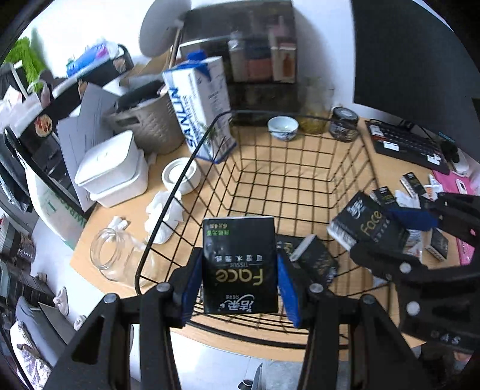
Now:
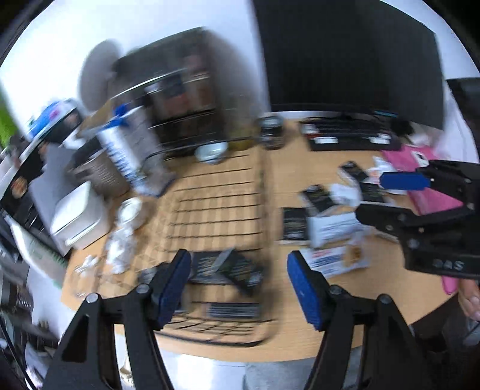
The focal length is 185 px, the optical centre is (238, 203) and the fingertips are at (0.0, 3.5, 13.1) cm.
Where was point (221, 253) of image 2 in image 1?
[303, 240]
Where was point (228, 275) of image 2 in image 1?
[309, 267]
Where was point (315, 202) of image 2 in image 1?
[385, 204]
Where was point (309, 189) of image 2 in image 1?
[380, 189]
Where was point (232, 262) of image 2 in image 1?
[315, 253]
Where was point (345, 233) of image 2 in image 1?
[409, 240]
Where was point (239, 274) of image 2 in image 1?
[320, 267]
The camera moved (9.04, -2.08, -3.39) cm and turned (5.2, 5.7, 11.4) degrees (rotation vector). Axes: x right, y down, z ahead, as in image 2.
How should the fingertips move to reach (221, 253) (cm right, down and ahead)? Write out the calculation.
Same point in image 1: (303, 240)
Lens distortion: small
Corrected for the turn = (303, 240) rotated by (-5.2, -5.7, -11.4) degrees = (292, 245)
Parallax in x = 292 − 221 = 71 px
Pixels from centre = 292 − 238 = 54 px
Depth = (focal length × move right − pixels from centre × move ahead) ÷ parallax = (185 × 9.04 − 54 × (-3.39)) ÷ 71 = (1672.4 − (-183.06)) ÷ 71 = 1855.46 ÷ 71 = 26.1 cm
Right of the camera = (x − centre x) × depth ÷ focal length = (221 − 238) × 26.1 ÷ 185 = -2.4 cm
Down from the camera = (y − centre y) × depth ÷ focal length = (253 − 203) × 26.1 ÷ 185 = 7.1 cm
Offset = (right, down, depth) − fingertips = (-2.4, 7.1, 26.1) − (0.0, 3.5, 13.1) = (-2.4, 3.6, 13.0) cm
Is that point where the fingertips would close? no
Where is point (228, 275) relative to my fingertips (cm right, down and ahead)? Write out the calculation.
Same point in image 1: (309, 267)
Lens distortion: too large to triangulate
Depth ≈ 23.0 cm
Right of the camera ≈ -1.3 cm
Down from the camera ≈ 9.5 cm
Offset = (right, down, depth) − fingertips = (-1.3, 9.5, 23.0) − (0.0, 3.5, 13.1) = (-1.3, 6.0, 9.9) cm
Is that point where the fingertips would close? no
